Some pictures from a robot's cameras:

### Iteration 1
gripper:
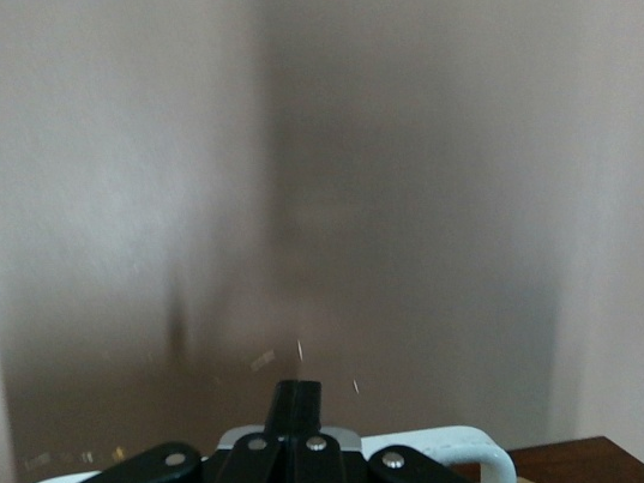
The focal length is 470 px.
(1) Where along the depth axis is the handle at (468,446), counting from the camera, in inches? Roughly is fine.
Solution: 6 inches.
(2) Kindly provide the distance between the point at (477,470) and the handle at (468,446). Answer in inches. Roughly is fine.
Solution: 2 inches.
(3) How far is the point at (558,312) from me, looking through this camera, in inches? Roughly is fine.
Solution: 13 inches.

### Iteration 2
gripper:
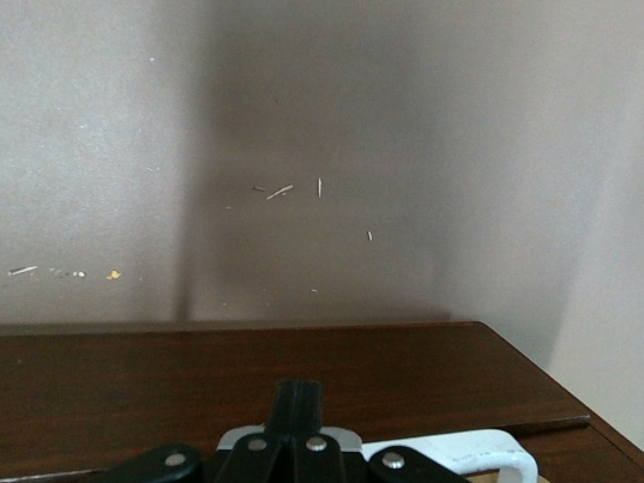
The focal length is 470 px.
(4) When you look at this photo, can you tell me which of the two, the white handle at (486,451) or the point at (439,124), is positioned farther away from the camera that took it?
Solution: The point at (439,124).
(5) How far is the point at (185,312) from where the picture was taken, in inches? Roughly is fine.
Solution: 11 inches.
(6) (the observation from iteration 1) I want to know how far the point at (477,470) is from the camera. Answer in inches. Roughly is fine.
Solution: 8 inches.
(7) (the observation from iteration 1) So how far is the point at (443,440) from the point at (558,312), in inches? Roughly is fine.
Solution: 8 inches.
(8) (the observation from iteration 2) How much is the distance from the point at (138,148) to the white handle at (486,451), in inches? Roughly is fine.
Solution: 8 inches.
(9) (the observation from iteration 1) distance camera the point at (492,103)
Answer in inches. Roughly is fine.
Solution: 12 inches.
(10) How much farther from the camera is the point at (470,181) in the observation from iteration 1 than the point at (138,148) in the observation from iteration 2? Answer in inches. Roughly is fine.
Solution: 2 inches.
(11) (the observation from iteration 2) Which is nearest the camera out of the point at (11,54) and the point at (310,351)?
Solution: The point at (11,54).
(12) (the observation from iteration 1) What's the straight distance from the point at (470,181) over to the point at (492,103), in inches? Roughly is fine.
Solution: 2 inches.
